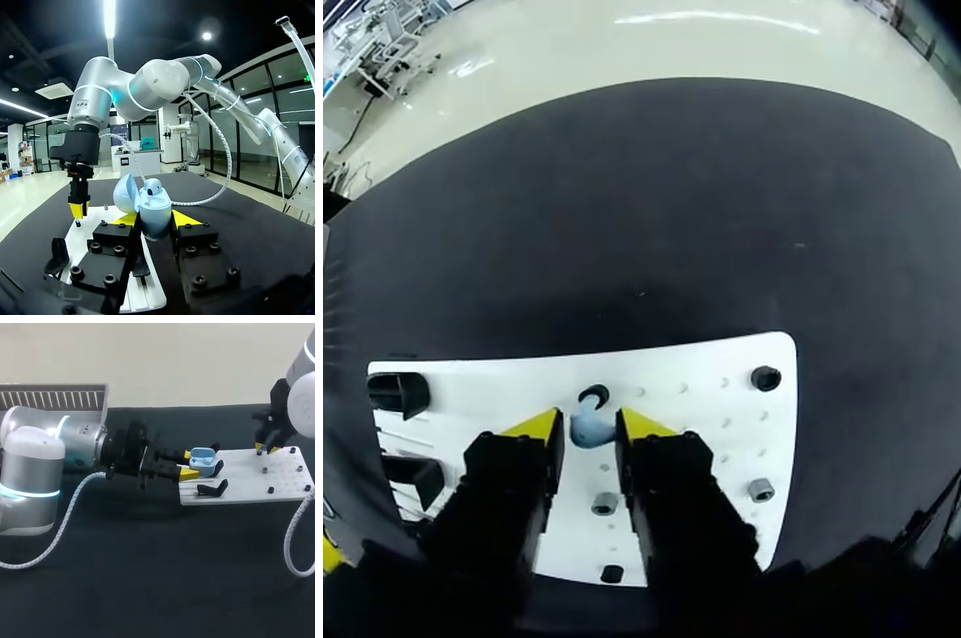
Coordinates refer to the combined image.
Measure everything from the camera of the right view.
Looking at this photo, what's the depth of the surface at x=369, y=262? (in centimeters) approximately 16.2 centimeters
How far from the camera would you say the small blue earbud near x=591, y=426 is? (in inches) approximately 3.6 inches
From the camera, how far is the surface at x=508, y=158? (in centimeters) approximately 15.4 centimeters
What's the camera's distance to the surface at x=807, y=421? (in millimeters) approximately 123 millimeters
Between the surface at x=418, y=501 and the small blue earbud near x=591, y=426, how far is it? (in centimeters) approximately 19.8 centimeters
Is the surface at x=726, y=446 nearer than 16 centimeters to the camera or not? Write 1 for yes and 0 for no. 1
